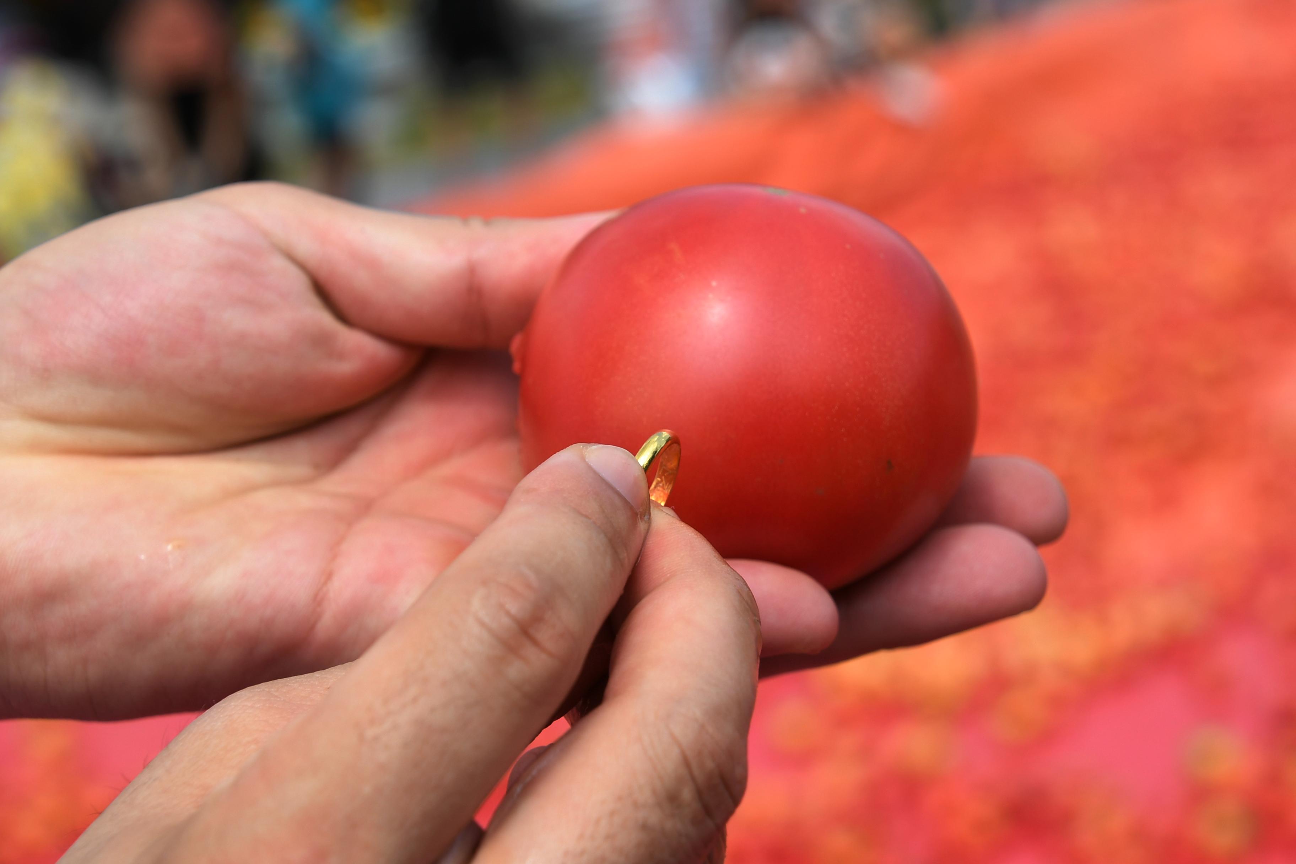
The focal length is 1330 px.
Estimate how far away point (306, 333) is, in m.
0.283
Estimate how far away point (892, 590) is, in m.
0.260
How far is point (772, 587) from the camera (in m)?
0.228
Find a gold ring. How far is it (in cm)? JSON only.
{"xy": [664, 460], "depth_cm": 22.2}
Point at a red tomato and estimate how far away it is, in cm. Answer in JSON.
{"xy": [762, 372], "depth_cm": 22.6}
